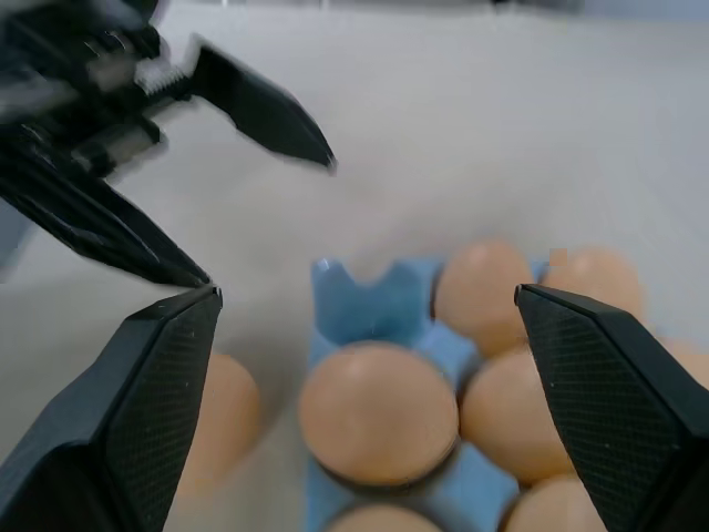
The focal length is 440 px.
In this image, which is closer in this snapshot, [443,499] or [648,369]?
[648,369]

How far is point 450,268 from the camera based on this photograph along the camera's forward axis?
180 millimetres

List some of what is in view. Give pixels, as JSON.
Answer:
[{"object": "corner cup", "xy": [374, 310]}]

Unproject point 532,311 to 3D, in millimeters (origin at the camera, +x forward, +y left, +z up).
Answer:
(97, -41, -10)

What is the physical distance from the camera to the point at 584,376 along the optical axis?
0.076m

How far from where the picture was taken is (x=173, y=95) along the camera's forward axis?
17.0 centimetres

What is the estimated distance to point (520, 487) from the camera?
0.422 feet

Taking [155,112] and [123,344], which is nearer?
[123,344]

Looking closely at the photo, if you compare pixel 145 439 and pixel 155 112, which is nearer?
pixel 145 439

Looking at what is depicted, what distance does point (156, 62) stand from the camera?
0.517ft

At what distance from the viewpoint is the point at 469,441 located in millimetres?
134

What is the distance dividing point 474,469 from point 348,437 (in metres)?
0.039

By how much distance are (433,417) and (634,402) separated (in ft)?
0.212

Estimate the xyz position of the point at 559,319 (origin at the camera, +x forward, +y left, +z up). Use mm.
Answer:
(84, -41, -11)

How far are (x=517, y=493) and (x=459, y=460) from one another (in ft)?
0.059

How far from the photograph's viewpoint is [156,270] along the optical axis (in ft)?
0.397

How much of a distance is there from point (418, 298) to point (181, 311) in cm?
11.7

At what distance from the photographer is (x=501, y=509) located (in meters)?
0.117
